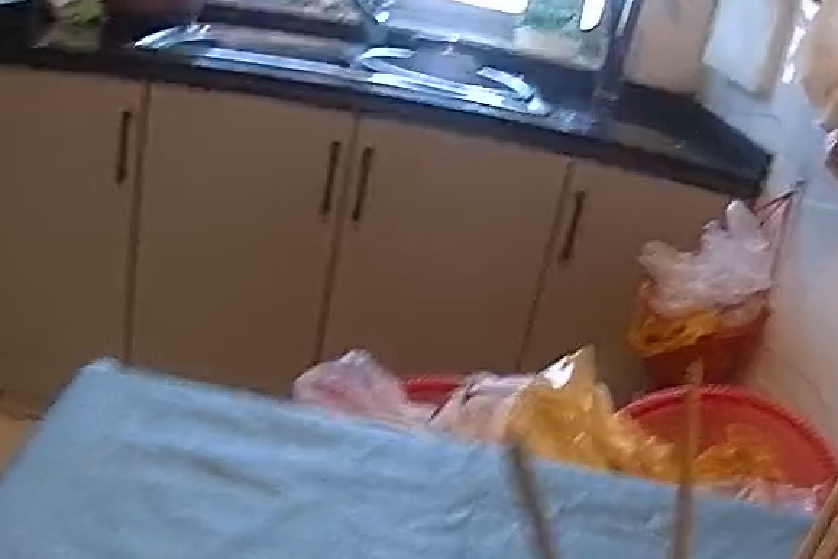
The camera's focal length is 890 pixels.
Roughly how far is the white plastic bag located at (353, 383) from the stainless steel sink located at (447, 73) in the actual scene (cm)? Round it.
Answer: 82 centimeters
